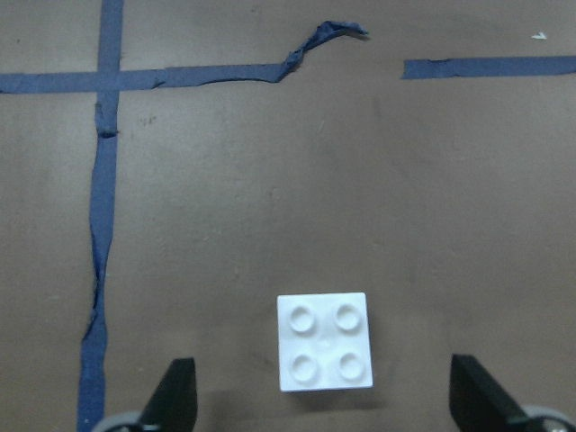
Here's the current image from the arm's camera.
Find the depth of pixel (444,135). Looks like 7.4in.
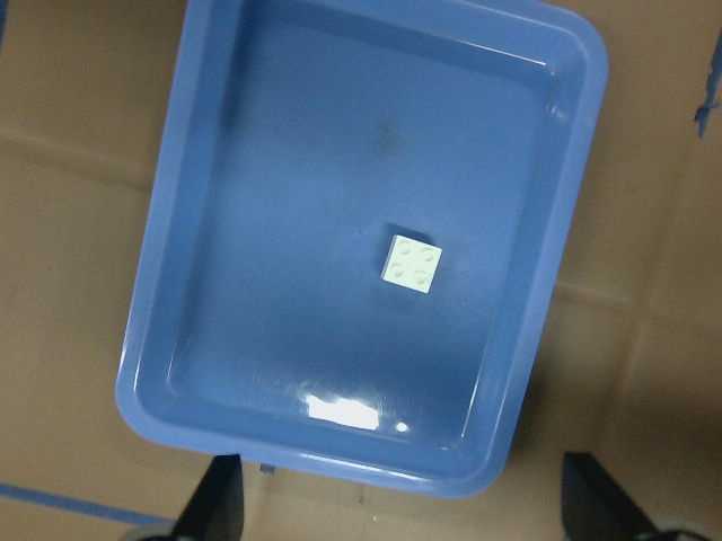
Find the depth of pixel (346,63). Looks like 14.1in.
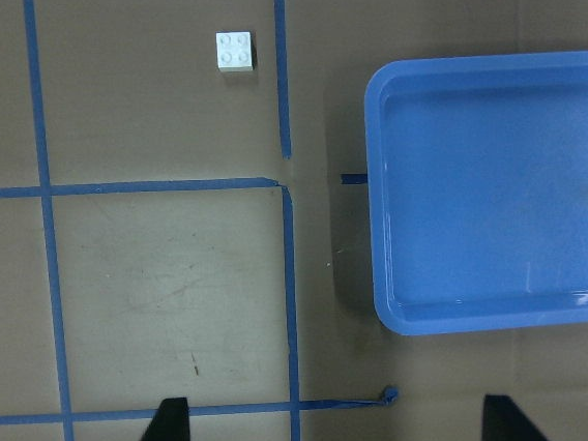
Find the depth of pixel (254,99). Looks like 19.0in.
